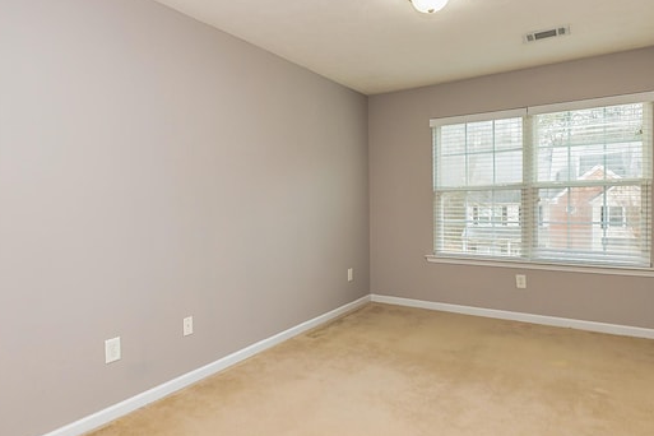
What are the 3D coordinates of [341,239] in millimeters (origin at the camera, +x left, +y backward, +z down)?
(-153, -4409, 220)

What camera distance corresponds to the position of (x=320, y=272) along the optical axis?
13.5ft

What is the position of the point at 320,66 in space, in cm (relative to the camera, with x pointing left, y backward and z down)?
(5, -385, -136)

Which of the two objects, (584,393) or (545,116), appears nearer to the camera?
(584,393)

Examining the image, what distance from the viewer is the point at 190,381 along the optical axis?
111 inches

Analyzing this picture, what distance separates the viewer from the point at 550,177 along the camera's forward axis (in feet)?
12.6

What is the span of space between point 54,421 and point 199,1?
7.99ft

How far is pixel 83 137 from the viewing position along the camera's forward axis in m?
2.28

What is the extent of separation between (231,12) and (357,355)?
2566 mm

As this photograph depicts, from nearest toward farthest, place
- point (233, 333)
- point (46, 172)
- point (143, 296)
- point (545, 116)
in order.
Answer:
point (46, 172) → point (143, 296) → point (233, 333) → point (545, 116)

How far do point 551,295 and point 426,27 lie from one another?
8.69 feet

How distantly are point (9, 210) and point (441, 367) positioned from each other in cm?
268

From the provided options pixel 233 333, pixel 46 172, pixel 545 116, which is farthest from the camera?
pixel 545 116

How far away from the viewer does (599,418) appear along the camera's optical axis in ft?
7.15

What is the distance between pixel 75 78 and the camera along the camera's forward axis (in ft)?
7.40

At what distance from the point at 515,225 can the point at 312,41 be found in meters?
2.54

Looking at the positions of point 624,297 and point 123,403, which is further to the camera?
point 624,297

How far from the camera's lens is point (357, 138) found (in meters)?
4.67

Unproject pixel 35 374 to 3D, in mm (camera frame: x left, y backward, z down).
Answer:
(1389, -2091, 747)

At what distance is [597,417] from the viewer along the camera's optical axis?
219cm

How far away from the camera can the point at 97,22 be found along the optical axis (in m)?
2.35

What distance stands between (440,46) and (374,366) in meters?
2.52

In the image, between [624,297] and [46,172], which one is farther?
[624,297]
